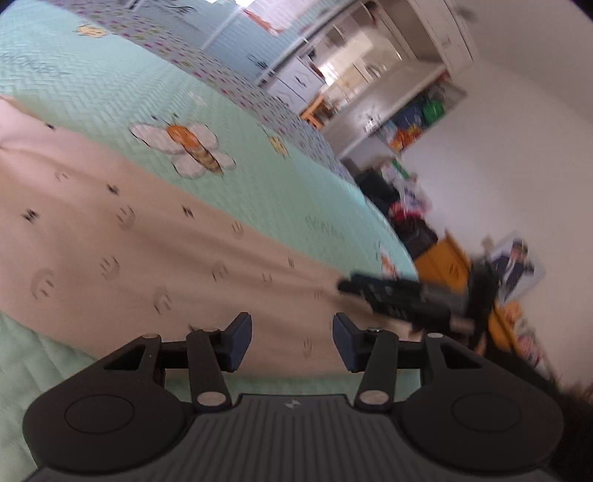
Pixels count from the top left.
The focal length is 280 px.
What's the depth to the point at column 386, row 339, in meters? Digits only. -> 0.092
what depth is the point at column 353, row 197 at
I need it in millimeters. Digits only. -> 920
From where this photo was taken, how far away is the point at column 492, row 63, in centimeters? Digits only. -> 181.4
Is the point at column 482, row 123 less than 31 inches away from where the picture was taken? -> no
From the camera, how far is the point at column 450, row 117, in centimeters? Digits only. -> 211.0
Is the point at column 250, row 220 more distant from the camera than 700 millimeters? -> no
